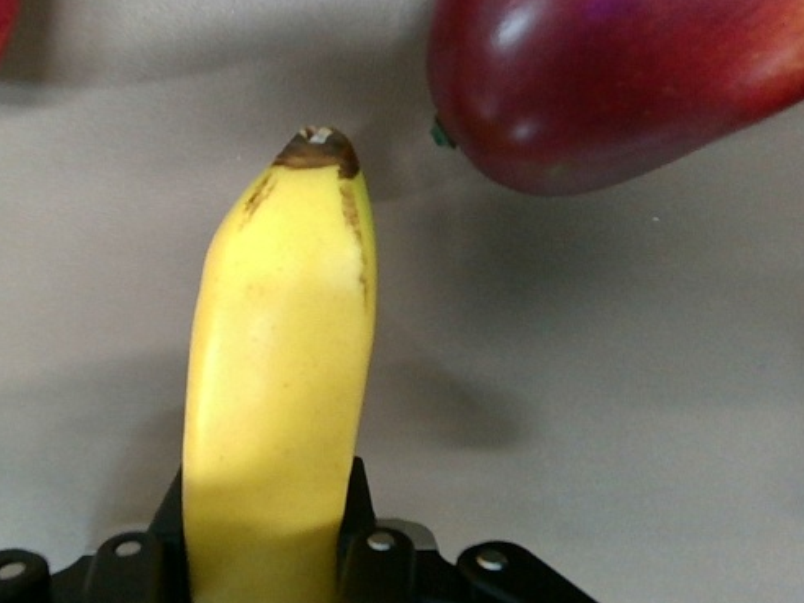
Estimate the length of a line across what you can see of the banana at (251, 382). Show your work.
Real size ≈ 3.3 cm
Endpoints: (189, 377), (363, 393)
Size in pixels = √((363 − 189)² + (393 − 377)²) = 175 px
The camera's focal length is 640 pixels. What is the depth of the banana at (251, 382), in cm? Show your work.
Depth = focal length × real size / size in pixels = 640 × 3.3 / 175 = 12.1 cm
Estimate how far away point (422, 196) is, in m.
0.163
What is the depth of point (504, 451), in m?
0.198
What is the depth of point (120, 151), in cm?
16.5
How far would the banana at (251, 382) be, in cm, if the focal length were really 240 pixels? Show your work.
Depth = focal length × real size / size in pixels = 240 × 3.3 / 175 = 4.5 cm
